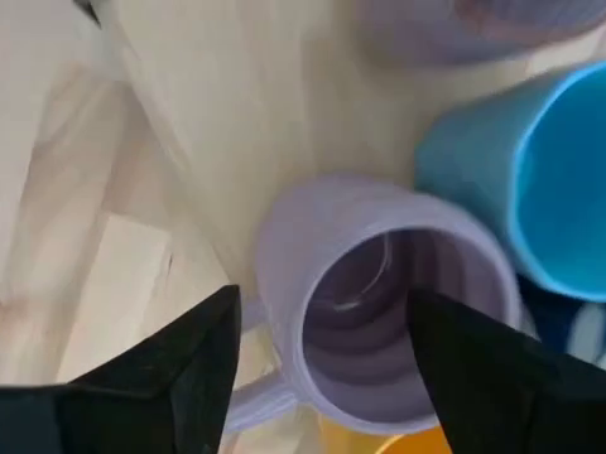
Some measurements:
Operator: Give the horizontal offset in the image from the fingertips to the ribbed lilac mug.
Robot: 1.4 centimetres right or so.
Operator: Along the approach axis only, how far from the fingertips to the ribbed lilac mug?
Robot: Around 3.4 centimetres to go.
